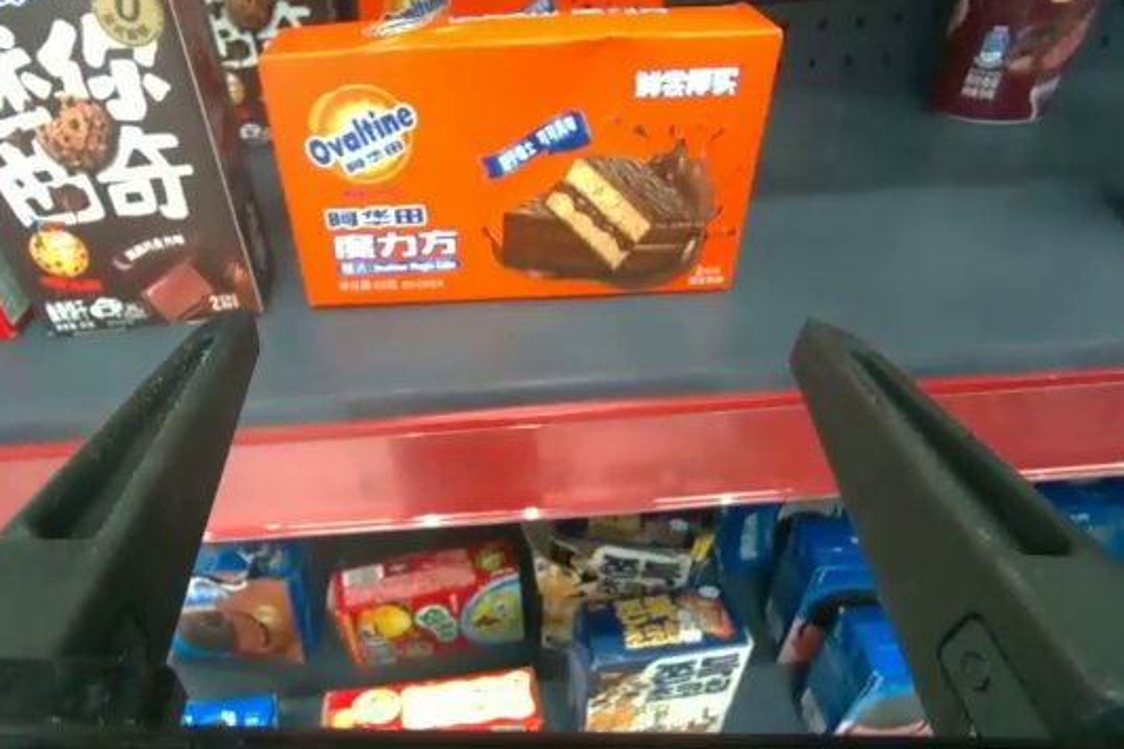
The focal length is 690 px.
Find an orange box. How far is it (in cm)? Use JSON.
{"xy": [519, 150], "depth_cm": 25.0}
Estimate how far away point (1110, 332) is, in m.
0.258
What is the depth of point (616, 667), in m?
0.435
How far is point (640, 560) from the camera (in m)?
0.495
